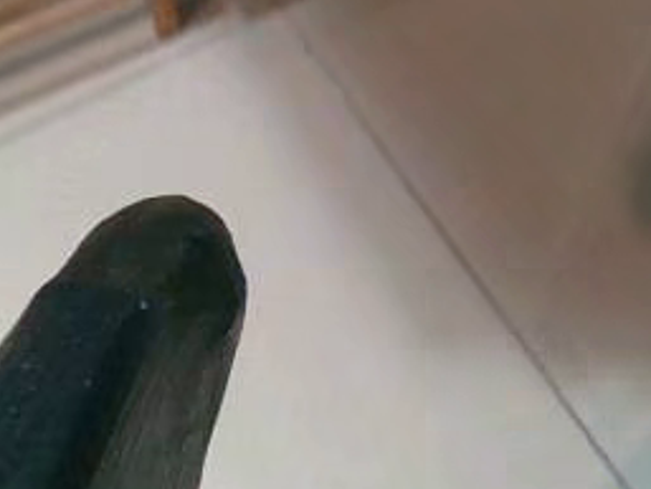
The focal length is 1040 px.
Where along the depth axis is the spot at pixel (x=165, y=8), counting from the camera?
(A) 0.841 m (B) 1.797 m
A
is the spot at pixel (x=74, y=165) closer than 1.2 m to the camera
(A) No (B) Yes
B
Can you tell how far the spot at pixel (x=642, y=120) is from the camera?
(A) 0.824 m (B) 0.448 m
A
